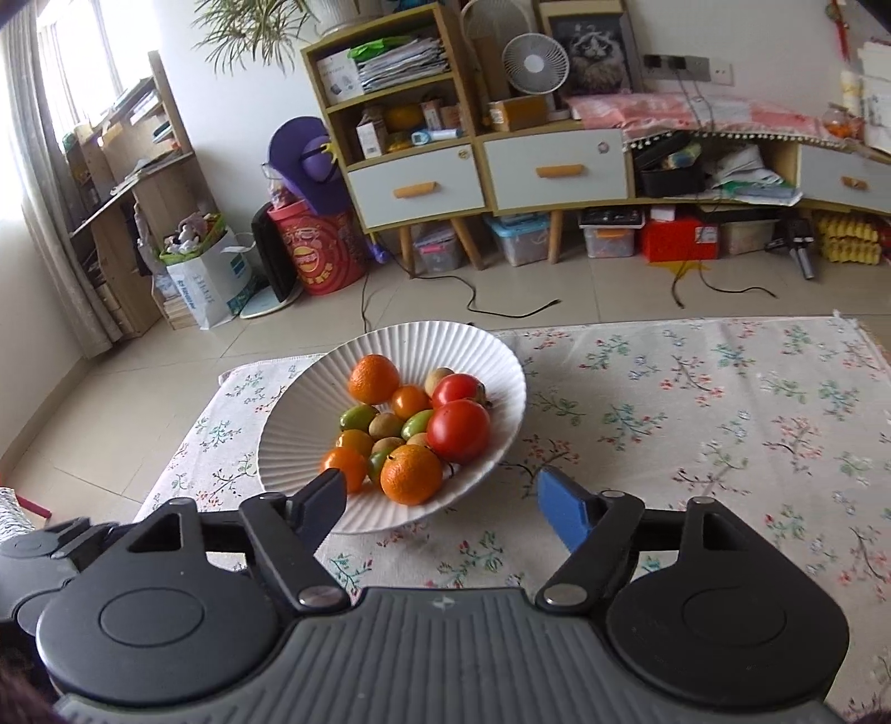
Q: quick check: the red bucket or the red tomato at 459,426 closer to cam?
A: the red tomato
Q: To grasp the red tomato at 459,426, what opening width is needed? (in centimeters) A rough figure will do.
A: 4 cm
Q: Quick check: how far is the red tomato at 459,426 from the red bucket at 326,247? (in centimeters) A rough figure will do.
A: 120 cm
